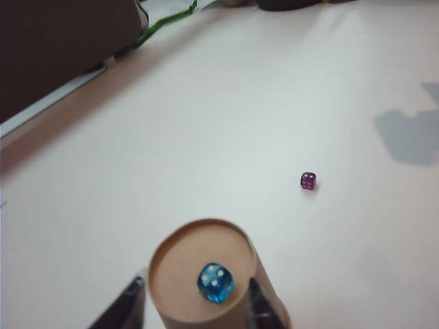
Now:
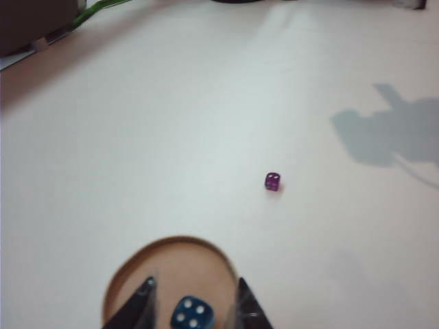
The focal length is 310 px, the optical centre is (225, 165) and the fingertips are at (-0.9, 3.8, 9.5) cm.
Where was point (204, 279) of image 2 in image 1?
[227, 254]
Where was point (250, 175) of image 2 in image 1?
[287, 175]
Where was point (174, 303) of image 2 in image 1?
[201, 268]
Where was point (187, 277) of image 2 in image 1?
[214, 249]
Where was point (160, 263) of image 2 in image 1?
[194, 240]
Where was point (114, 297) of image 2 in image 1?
[157, 264]
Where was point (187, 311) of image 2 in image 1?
[210, 273]
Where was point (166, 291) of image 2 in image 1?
[197, 262]
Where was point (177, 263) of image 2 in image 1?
[207, 240]
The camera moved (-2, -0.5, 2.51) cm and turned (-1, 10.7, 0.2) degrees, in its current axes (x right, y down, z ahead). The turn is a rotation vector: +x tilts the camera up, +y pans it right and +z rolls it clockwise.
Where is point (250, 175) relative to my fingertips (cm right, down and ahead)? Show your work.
In image 1: (287, 175)
Lens distortion: small
Without the rotation = (287, 175) rotated by (1, -10.7, -0.2) degrees = (228, 169)
Parallax in x = 228 - 250 = -22 px
Pixels from centre = 228 - 225 = 3 px
Depth = (focal length × move right - pixels from centre × move ahead) / parallax = (310 × (-2) - 3 × 2.51) / (-22) = (-620 - 7.53) / (-22) = -627.53 / (-22) = 28.5 cm
Right of the camera = (x - centre x) × depth / focal length = (250 - 225) × 28.5 / 310 = 2.3 cm
Down from the camera = (y - centre y) × depth / focal length = (175 - 165) × 28.5 / 310 = 0.9 cm
From the fingertips = (right, down, depth) - fingertips = (2.3, 0.9, 28.5) - (-0.9, 3.8, 9.5) = (3.2, -2.9, 19.0) cm
Would closing now pinch that exact spot? no
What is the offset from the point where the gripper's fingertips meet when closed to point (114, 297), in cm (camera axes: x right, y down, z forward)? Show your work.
In image 1: (157, 264)
Lens distortion: small
Without the rotation = (157, 264) rotated by (1, -10.7, -0.2) degrees = (94, 264)
Parallax in y = 264 - 297 = -33 px
Pixels from centre = 264 - 165 = 99 px
Depth = (focal length × move down - pixels from centre × move ahead) / parallax = (310 × (-0.5) - 99 × 2.51) / (-33) = (-155 - 248.49) / (-33) = -403.49 / (-33) = 12.2 cm
Right of the camera = (x - centre x) × depth / focal length = (114 - 225) × 12.2 / 310 = -4.4 cm
Down from the camera = (y - centre y) × depth / focal length = (297 - 165) × 12.2 / 310 = 5.2 cm
From the fingertips = (right, down, depth) - fingertips = (-4.4, 5.2, 12.2) - (-0.9, 3.8, 9.5) = (-3.5, 1.4, 2.7) cm
Would closing now pinch that exact spot? no
